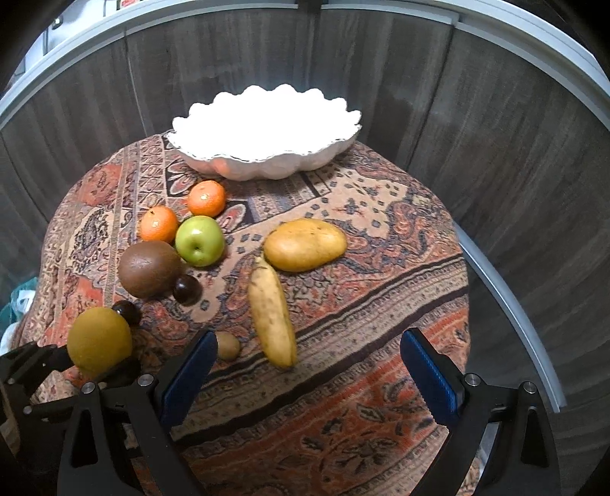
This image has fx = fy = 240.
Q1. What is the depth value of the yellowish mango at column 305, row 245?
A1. 20.0 cm

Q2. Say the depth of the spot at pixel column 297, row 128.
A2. 36.9 cm

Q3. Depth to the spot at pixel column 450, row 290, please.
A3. 22.1 cm

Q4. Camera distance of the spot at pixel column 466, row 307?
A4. 21.2 cm

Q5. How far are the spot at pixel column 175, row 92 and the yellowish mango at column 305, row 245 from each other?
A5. 51.0 cm

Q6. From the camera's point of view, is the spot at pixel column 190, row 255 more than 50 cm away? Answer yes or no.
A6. no

